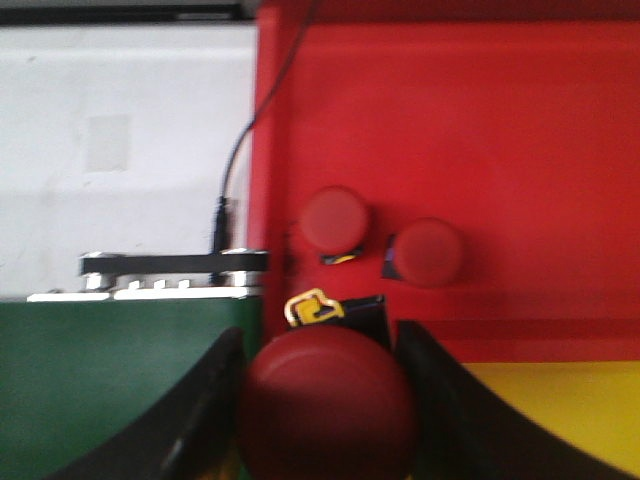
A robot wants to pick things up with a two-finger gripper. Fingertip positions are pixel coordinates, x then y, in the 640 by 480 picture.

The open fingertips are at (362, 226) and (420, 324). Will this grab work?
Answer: No

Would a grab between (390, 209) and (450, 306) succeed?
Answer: Yes

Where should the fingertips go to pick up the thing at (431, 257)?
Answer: [[395, 213], [443, 303]]

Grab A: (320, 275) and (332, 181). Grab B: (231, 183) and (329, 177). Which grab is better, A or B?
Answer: A

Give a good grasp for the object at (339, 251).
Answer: [[284, 230], [384, 226]]

